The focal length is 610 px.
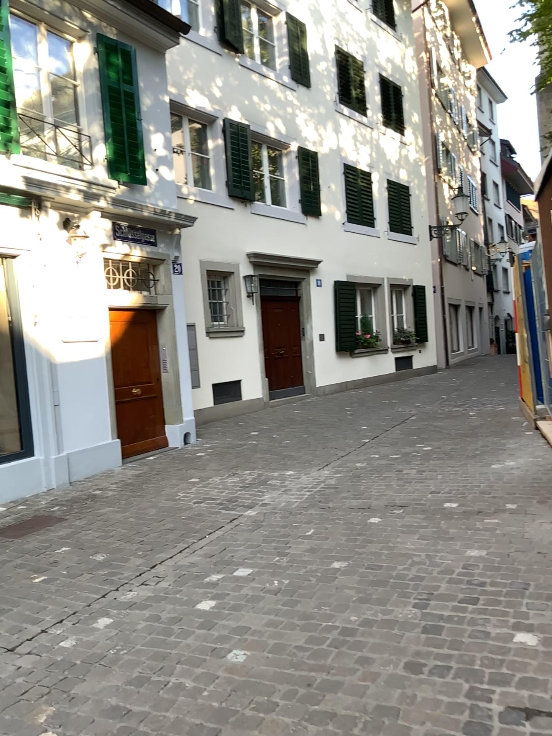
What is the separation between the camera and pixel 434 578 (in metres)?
3.22

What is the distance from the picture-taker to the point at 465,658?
7.94ft

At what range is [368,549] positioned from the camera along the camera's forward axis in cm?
376

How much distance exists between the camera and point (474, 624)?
2684 millimetres

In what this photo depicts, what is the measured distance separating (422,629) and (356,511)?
1.86m

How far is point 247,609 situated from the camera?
3090mm

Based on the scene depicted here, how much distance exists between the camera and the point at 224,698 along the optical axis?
232cm

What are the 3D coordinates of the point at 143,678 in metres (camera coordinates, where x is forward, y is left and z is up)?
(2.52, 0.54, -1.31)

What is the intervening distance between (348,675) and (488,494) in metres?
2.59

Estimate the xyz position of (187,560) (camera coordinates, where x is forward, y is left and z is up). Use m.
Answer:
(3.90, 0.56, -1.28)

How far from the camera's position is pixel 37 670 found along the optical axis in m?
2.69

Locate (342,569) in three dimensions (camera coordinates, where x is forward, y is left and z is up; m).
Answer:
(3.48, -0.38, -1.19)

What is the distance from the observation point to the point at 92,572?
3.85 metres

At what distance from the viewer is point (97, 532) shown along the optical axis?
15.4 feet
